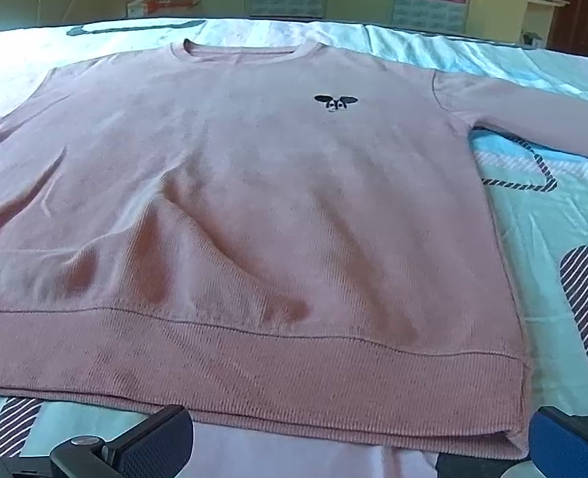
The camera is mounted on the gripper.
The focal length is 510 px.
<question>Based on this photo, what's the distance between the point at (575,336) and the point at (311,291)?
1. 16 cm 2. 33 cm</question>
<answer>1</answer>
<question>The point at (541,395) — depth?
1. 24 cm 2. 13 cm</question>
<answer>1</answer>
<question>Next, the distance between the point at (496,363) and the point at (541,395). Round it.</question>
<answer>3 cm</answer>
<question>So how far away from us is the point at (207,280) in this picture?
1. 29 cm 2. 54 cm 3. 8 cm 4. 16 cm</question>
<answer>1</answer>
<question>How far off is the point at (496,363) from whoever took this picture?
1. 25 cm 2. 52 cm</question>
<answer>1</answer>
